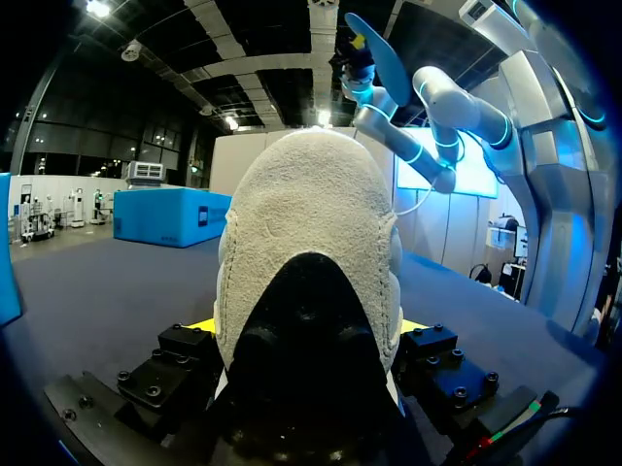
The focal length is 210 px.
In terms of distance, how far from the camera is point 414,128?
5.539ft

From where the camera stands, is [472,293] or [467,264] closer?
[472,293]

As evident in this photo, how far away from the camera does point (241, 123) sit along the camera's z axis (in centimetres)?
584.8

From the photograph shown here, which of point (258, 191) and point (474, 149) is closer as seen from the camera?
point (258, 191)

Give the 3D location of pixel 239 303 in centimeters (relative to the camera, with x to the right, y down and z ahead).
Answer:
(-2.2, 2.1, 6.1)

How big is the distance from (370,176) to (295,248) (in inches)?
1.58

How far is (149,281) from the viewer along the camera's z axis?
21.3 centimetres

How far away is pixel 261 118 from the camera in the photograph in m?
5.628

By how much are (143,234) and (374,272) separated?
574 mm

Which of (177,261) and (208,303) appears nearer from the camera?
(208,303)

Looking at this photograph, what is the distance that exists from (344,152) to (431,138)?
7.022ft

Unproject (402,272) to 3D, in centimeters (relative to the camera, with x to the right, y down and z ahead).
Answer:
(18.7, 6.9, 37.7)

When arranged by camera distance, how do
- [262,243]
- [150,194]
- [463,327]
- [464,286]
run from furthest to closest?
[150,194], [464,286], [463,327], [262,243]

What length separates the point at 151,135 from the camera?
3.970 m

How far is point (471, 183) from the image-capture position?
4.577ft

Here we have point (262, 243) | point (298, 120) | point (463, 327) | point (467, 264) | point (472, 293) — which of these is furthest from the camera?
point (298, 120)

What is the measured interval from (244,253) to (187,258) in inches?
13.99

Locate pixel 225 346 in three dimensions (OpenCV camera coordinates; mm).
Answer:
(-28, 36, 58)

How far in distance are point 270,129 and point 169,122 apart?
3.342m

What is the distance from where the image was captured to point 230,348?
0.188 feet

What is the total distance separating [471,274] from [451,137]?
7.825ft

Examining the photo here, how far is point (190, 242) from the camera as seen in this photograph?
453mm

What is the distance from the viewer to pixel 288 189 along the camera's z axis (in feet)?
0.226
